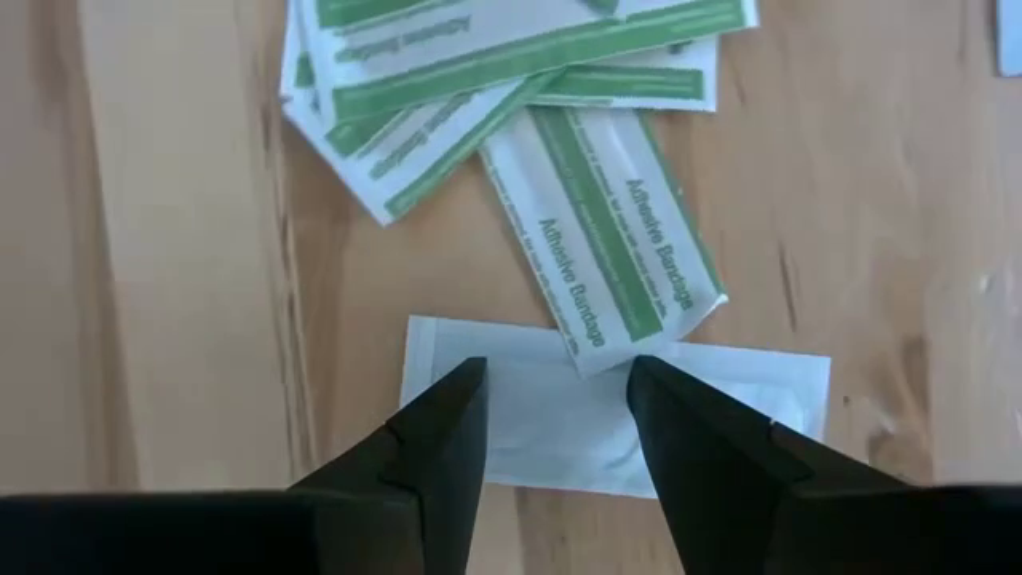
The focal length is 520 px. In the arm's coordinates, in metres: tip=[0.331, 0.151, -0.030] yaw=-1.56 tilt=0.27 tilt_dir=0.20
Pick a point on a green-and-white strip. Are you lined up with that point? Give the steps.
Green-and-white strip: at (623, 265)
Going straight down, the gripper lands at: (570, 376)
Offset right in the image ~ 0.010 m
Offset up in the image ~ 0.024 m
Image right, in the arm's axes = (cos(yaw), sin(yaw)) = (cos(-1.56), sin(-1.56)) = (0.011, -1.000)
Image up, in the arm's axes = (-sin(yaw), cos(yaw)) = (1.000, 0.011)
Move = offset right * image right + offset up * image up = 0.010 * (0.011, -1.000) + 0.024 * (1.000, 0.011) = (0.024, -0.010) m
New position = tip + move = (0.331, 0.151) + (0.024, -0.010) = (0.355, 0.141) m
Length of the move = sqrt(0.024**2 + (-0.010)**2) = 0.026 m
Lined up (within 0.02 m)? 0.026 >= 0.02, so no
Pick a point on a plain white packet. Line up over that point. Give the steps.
Plain white packet: at (566, 446)
Going straight down, the gripper lands at: (570, 376)
Offset right in the image ~ -0.001 m
Offset up in the image ~ -0.015 m
Image right, in the arm's axes = (cos(yaw), sin(yaw)) = (cos(-1.56), sin(-1.56)) = (0.011, -1.000)
Image up, in the arm's axes = (-sin(yaw), cos(yaw)) = (1.000, 0.011)
Move = offset right * image right + offset up * image up = -0.001 * (0.011, -1.000) + (-0.015) * (1.000, 0.011) = (-0.015, 0.001) m
New position = tip + move = (0.331, 0.151) + (-0.015, 0.001) = (0.316, 0.152) m
Length of the move = sqrt((-0.015)**2 + 0.001**2) = 0.015 m
Already lined up (within 0.02 m)? 0.015 < 0.02, so yes
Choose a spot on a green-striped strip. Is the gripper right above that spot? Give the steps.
Green-striped strip: at (554, 120)
Going straight down, the gripper lands at: (570, 376)
Offset right in the image ~ -0.004 m
Offset up in the image ~ 0.052 m
Image right, in the arm's axes = (cos(yaw), sin(yaw)) = (cos(-1.56), sin(-1.56)) = (0.011, -1.000)
Image up, in the arm's axes = (-sin(yaw), cos(yaw)) = (1.000, 0.011)
Move = offset right * image right + offset up * image up = -0.004 * (0.011, -1.000) + 0.052 * (1.000, 0.011) = (0.052, 0.005) m
New position = tip + move = (0.331, 0.151) + (0.052, 0.005) = (0.383, 0.156) m
Length of the move = sqrt(0.052**2 + 0.005**2) = 0.052 m
Lined up (within 0.02 m)? 0.052 >= 0.02, so no
